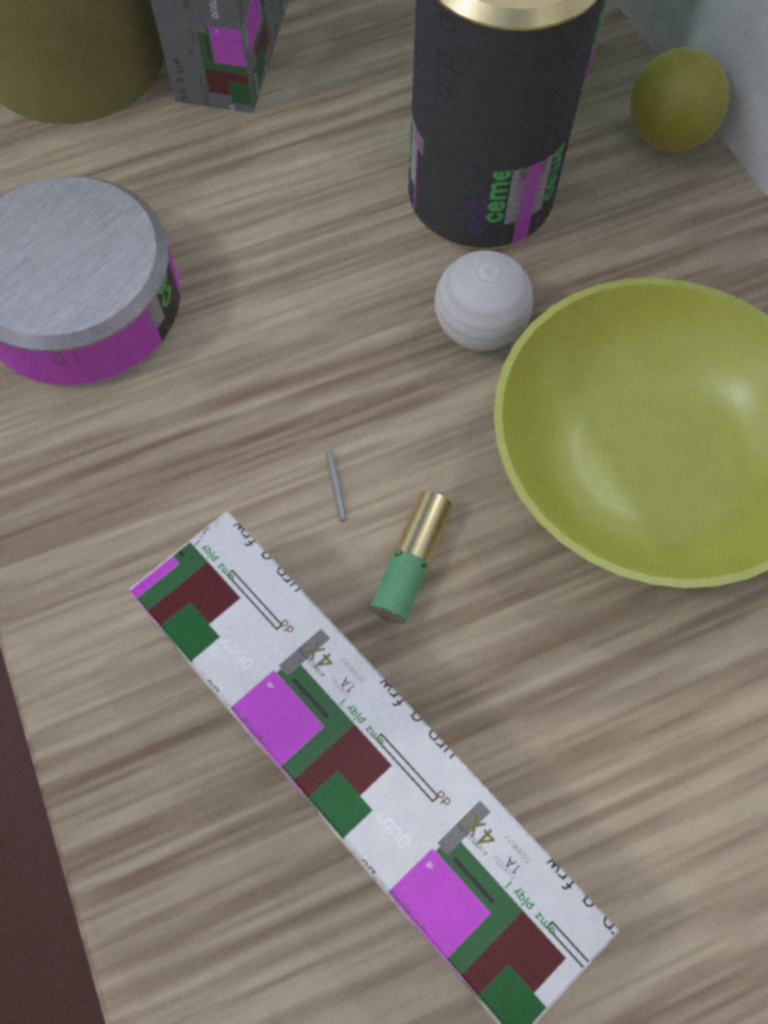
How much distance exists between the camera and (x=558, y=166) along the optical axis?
39.7 cm

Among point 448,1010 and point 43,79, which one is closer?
point 448,1010

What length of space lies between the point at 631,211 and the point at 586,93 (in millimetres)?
72

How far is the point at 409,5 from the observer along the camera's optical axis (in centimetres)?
48.6

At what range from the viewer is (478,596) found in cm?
36.5

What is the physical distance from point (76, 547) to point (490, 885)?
19.8 centimetres

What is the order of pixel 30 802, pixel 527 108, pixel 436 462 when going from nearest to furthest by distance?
pixel 527 108
pixel 436 462
pixel 30 802

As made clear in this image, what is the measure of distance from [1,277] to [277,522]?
0.145 meters

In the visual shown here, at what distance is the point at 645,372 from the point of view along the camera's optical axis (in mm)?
397

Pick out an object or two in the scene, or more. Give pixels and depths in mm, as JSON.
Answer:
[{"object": "ball", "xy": [679, 99], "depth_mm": 415}]

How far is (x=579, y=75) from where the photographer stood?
1.159 feet

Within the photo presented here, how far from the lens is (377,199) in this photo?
1.438ft

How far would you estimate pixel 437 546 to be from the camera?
1.223 ft

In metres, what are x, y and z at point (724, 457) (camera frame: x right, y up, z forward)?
(0.135, 0.022, 0.384)

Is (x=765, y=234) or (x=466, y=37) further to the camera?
(x=765, y=234)

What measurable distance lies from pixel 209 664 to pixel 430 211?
0.219m

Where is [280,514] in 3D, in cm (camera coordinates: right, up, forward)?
(-4.0, -0.1, 37.8)

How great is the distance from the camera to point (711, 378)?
0.393 metres
